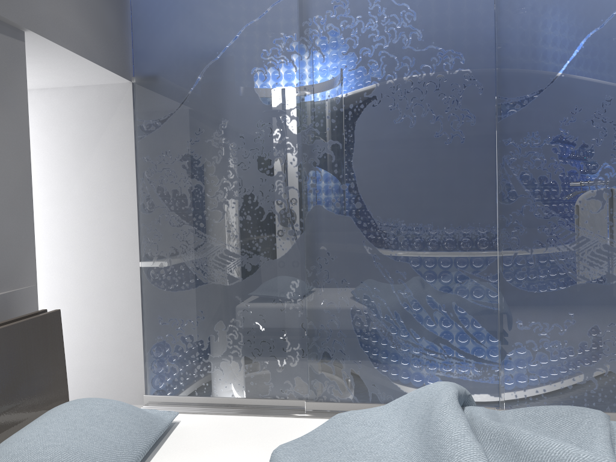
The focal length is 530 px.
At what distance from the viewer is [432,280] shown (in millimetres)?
2977

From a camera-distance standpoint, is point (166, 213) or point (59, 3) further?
point (166, 213)

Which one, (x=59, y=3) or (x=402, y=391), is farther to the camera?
(x=402, y=391)

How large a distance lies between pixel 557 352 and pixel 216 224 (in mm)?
2036

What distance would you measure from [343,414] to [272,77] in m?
1.97

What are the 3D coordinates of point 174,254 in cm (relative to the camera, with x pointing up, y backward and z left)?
(-14, -324, 81)

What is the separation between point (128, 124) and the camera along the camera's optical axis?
3269 millimetres

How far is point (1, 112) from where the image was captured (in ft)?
7.08

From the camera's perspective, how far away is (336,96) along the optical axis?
9.88ft

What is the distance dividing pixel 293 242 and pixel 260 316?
0.49 m

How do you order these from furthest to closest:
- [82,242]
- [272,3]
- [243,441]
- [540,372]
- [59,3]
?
1. [82,242]
2. [272,3]
3. [540,372]
4. [59,3]
5. [243,441]

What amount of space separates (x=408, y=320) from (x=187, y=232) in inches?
55.0

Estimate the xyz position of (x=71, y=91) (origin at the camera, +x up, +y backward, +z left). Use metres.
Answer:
(0.87, -3.32, 1.47)

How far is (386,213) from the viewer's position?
300 cm

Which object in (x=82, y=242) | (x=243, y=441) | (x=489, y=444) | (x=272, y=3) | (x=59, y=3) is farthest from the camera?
(x=82, y=242)

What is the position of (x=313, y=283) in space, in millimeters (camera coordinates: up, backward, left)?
(-301, -3085, -33)

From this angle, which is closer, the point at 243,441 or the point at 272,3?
the point at 243,441

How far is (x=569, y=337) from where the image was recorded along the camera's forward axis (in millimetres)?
2854

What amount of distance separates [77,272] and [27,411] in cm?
155

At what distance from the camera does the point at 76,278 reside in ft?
11.1

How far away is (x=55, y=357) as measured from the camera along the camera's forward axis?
6.91 ft

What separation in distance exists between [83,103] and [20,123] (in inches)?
43.5

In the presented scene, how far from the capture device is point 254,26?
3093mm
